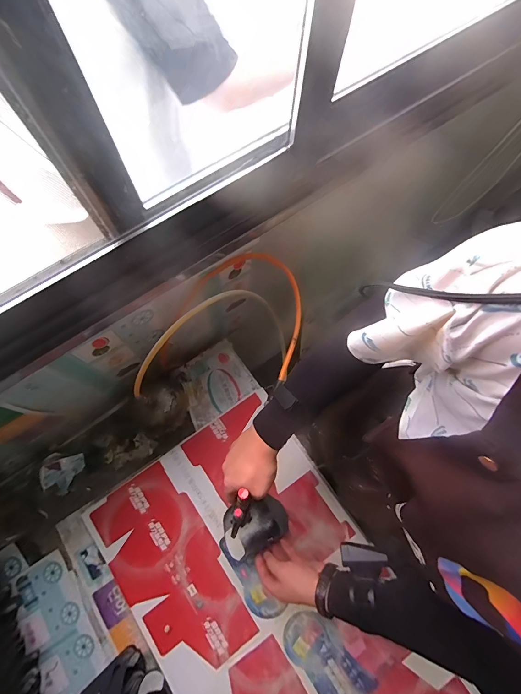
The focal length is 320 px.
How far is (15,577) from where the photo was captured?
2.070ft

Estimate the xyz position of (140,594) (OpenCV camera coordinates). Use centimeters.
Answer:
(-24.6, 50.5, 63.4)

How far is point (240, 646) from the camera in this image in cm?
61.5

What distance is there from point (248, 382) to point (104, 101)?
69.3cm

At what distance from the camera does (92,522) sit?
664 millimetres

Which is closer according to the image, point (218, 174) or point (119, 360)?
point (218, 174)

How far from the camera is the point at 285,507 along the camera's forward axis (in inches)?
27.24

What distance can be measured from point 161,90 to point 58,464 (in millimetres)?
851

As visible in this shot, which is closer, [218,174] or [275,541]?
[218,174]

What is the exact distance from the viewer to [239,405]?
736 mm

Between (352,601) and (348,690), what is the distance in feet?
1.091

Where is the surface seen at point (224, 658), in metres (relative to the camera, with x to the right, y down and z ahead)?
(-0.072, 0.610, 0.620)

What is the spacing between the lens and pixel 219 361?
76.5 cm

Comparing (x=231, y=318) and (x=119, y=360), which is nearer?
(x=119, y=360)

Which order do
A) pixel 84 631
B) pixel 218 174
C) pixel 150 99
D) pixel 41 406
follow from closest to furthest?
pixel 218 174, pixel 41 406, pixel 84 631, pixel 150 99

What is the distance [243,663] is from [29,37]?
92.7 cm

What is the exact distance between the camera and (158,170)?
794mm

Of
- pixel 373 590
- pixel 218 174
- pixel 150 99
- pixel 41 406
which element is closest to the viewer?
pixel 218 174

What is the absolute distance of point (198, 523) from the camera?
0.672 metres

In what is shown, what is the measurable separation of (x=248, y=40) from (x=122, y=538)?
1025 mm

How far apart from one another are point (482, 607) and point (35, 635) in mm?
812

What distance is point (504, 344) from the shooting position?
7.32 inches

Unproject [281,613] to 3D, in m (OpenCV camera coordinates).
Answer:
(0.040, 0.536, 0.641)
